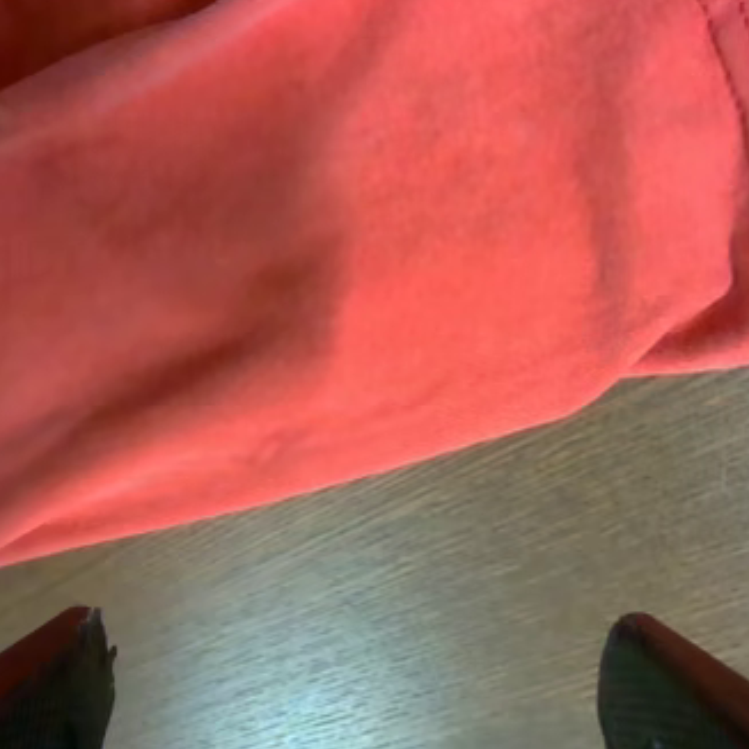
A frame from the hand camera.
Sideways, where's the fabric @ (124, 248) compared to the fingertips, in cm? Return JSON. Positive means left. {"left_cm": 6.6}
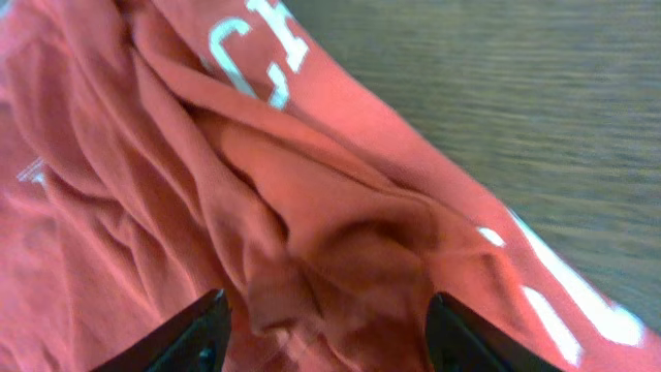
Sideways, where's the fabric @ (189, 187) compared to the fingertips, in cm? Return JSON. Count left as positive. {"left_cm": 4.8}
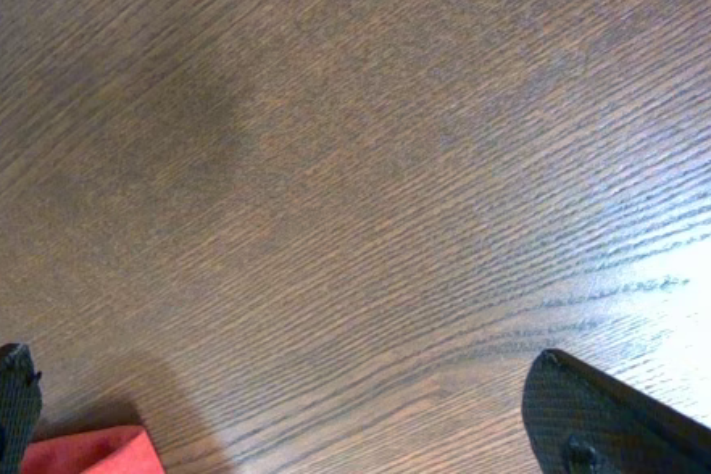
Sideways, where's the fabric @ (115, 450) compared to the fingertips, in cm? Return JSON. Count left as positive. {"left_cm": 7.6}
